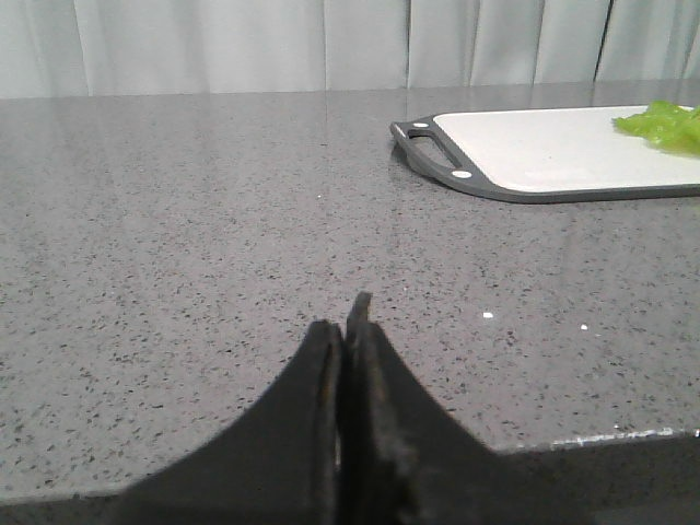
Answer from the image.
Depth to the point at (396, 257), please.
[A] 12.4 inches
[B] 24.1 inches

[A]

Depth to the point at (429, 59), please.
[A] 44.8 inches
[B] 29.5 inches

[B]

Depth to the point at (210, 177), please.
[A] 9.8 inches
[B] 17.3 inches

[B]

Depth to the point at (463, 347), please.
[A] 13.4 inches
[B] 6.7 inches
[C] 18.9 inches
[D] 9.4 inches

[D]

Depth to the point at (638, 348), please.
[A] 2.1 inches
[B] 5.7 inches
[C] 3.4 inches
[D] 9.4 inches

[D]

